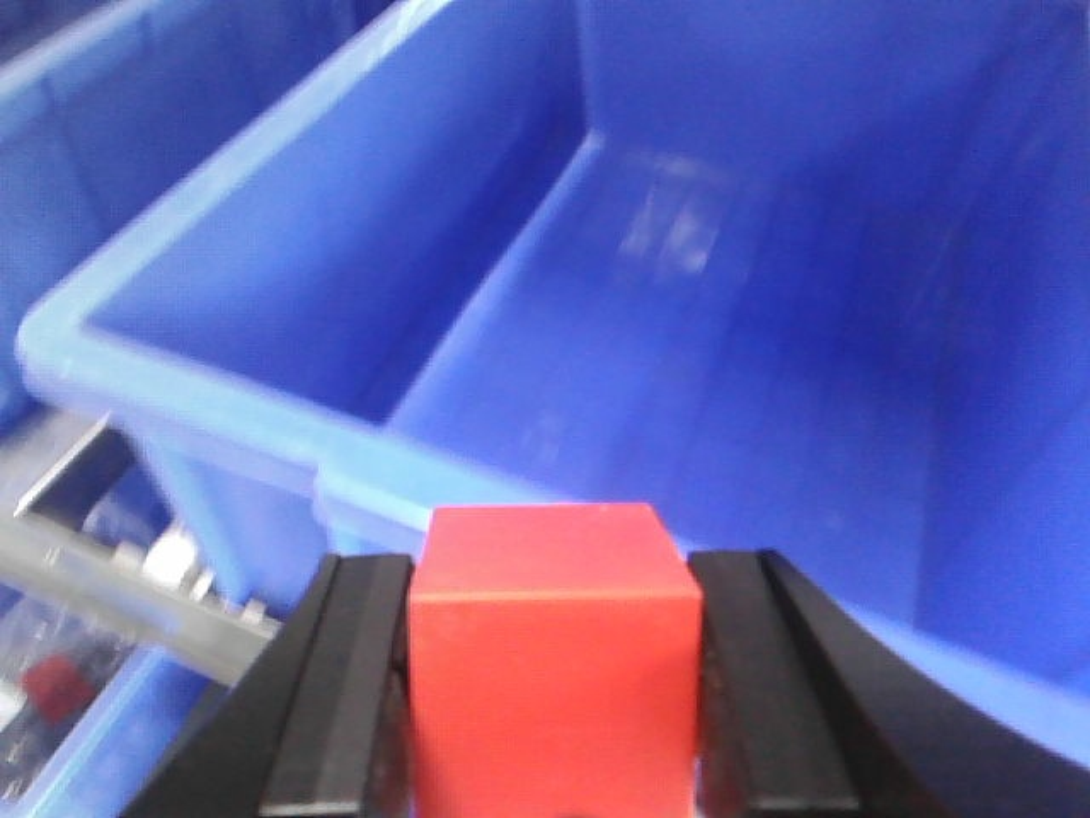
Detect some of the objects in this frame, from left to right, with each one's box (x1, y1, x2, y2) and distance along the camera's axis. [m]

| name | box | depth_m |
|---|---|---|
| blue plastic bin | [0, 0, 388, 431] | 0.421 |
| blue plastic bin | [0, 649, 206, 818] | 0.766 |
| blue plastic bin | [20, 0, 1090, 685] | 0.569 |

